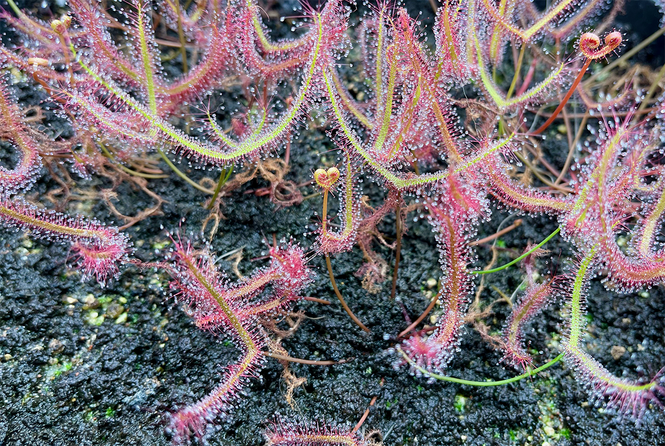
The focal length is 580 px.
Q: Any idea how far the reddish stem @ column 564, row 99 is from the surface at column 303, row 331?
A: about 3.7 inches
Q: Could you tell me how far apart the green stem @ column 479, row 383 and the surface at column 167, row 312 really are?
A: about 3.2 inches
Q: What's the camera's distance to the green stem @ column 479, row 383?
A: about 5.3 inches
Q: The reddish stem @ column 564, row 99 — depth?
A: about 6.2 inches
